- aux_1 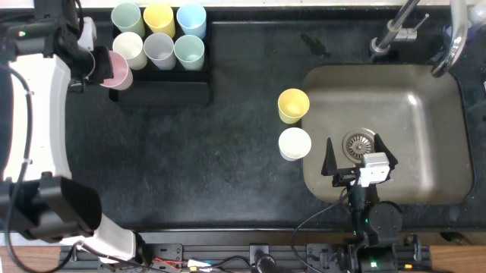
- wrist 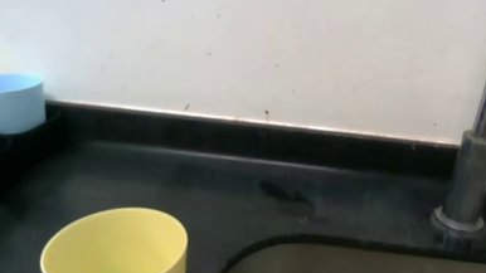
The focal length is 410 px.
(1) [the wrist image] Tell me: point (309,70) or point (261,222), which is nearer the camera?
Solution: Point (261,222)
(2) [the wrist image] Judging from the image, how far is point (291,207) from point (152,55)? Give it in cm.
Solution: ~25.4 cm
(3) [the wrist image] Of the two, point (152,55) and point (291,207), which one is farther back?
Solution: Point (152,55)
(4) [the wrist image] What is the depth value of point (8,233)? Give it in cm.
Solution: ~38.0 cm
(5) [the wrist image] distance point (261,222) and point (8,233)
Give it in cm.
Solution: ~22.0 cm
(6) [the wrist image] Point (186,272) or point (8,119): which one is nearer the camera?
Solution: Point (186,272)
